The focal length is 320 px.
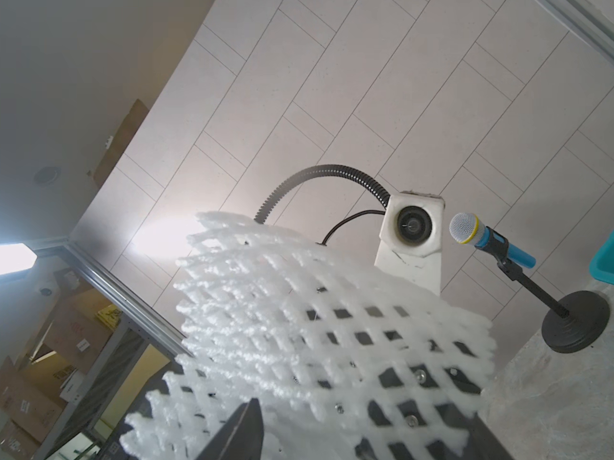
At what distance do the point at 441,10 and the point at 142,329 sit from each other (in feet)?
3.210

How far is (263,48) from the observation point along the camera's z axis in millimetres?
738

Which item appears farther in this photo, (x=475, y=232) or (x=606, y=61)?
(x=606, y=61)

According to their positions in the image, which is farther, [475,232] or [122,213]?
[122,213]

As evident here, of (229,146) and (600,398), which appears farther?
(229,146)

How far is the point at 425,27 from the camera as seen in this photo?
63.4 cm

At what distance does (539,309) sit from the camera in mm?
619

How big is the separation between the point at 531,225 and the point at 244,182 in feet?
2.115

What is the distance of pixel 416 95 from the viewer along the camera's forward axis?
65.4 cm

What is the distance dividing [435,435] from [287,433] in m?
0.041

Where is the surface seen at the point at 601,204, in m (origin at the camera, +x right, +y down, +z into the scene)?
(0.598, -0.049, 0.568)

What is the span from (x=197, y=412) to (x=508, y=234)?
69.2cm

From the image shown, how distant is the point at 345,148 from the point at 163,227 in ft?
1.615

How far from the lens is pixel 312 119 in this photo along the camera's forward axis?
72.4cm

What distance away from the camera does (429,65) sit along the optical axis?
2.099ft

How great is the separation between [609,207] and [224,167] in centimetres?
83.9

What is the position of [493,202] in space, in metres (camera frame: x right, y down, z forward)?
(0.398, -0.053, 0.631)

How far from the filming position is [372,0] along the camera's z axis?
659mm

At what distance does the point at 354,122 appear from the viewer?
0.698 m

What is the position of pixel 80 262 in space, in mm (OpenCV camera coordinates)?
(-556, 75, 891)

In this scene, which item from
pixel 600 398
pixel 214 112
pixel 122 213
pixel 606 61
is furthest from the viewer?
pixel 122 213

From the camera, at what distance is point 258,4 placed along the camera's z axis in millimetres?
730

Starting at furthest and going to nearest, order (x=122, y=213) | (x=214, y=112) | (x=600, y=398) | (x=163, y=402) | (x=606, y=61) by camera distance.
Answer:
(x=122, y=213)
(x=214, y=112)
(x=606, y=61)
(x=600, y=398)
(x=163, y=402)
